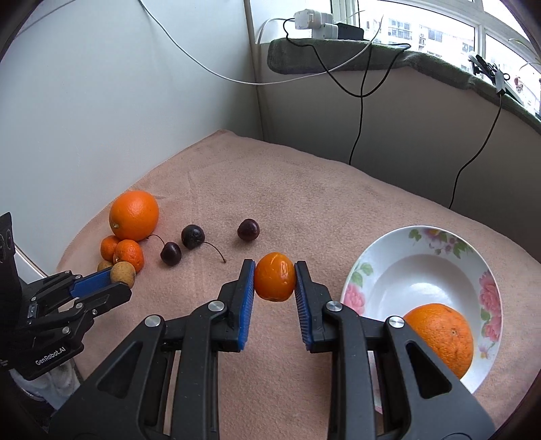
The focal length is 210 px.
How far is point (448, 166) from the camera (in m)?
0.281
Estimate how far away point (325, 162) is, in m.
0.307
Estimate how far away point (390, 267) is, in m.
0.163
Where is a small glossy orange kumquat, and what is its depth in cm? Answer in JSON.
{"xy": [275, 281], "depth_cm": 10.6}
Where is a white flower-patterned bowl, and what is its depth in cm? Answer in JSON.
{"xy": [368, 267], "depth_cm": 15.8}
